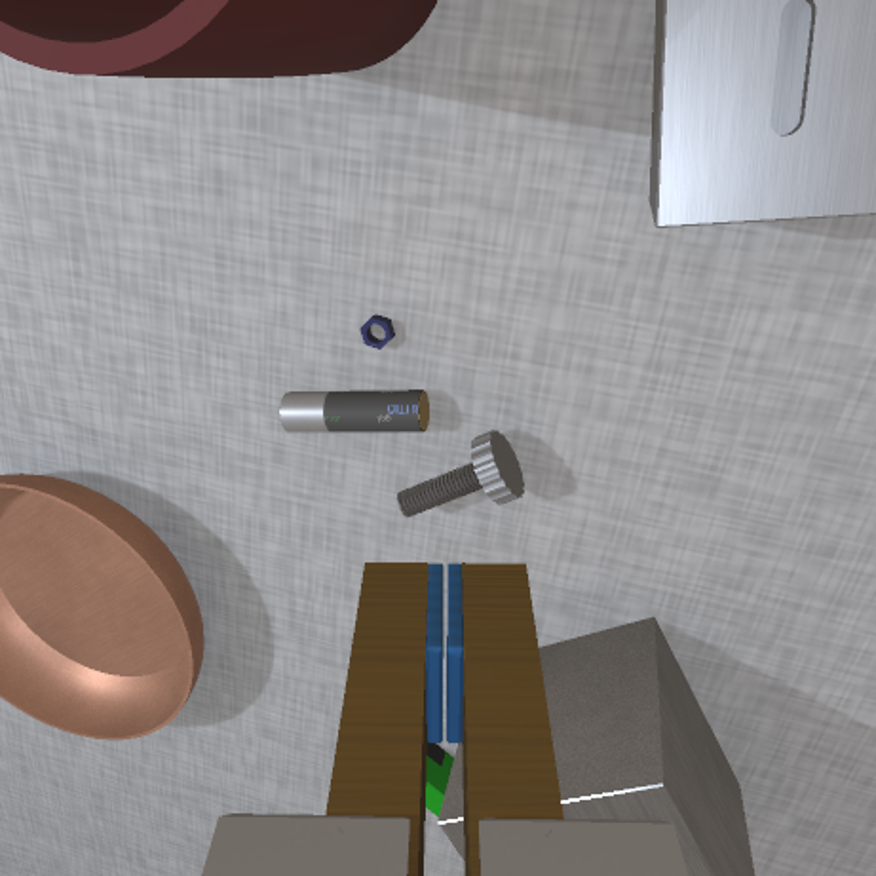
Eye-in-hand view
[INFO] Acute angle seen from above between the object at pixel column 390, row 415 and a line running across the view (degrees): 6
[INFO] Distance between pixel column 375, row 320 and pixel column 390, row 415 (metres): 0.031
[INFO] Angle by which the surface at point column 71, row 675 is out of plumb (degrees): 47
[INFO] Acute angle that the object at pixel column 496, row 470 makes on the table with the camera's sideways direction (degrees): 30
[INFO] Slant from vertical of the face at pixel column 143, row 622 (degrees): 90
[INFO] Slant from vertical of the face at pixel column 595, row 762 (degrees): 0
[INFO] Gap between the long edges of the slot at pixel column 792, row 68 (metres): 0.006
